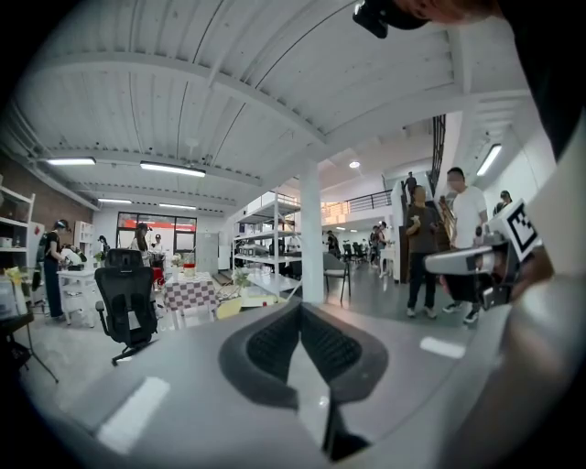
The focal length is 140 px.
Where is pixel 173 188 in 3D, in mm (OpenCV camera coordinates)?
(-3491, -1297, 3086)

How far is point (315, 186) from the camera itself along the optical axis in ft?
6.953

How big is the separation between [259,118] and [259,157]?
35.56 inches

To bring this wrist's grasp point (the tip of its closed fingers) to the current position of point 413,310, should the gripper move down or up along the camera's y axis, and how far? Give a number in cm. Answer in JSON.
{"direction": "down", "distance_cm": 89.3}

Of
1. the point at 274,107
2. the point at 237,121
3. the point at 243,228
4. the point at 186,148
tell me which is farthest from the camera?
the point at 243,228

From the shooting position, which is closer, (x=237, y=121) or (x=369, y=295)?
(x=237, y=121)

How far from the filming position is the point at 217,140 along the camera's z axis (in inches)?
70.86

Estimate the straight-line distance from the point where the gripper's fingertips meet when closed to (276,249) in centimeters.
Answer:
173.2

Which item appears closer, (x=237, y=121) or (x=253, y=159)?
(x=237, y=121)

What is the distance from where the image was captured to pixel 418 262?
1261mm

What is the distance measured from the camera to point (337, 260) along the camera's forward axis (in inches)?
84.04

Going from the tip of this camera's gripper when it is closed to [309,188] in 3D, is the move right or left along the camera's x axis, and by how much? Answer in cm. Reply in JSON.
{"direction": "right", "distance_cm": 21.3}

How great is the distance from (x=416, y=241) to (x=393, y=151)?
6916 mm

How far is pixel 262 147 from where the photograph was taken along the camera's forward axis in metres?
2.119

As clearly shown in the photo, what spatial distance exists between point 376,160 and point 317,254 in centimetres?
706.6

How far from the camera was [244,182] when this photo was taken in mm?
2966

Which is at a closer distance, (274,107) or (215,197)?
(274,107)

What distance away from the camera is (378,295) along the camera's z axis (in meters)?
2.155

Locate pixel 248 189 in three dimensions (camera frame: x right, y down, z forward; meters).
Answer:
(-1.385, -1.307, 3.841)

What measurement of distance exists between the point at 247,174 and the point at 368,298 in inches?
140.90

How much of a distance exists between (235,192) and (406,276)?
16.515 ft

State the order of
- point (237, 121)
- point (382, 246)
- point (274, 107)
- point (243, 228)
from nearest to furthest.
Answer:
1. point (274, 107)
2. point (237, 121)
3. point (382, 246)
4. point (243, 228)

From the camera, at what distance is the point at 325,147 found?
1.881 metres

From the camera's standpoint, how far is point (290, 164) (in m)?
2.457

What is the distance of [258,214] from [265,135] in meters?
1.424

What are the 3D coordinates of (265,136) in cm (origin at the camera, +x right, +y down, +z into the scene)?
(-48.1, -151.7, 188.4)

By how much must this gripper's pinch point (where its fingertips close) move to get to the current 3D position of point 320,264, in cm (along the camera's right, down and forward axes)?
(35.7, 41.0, 192.3)
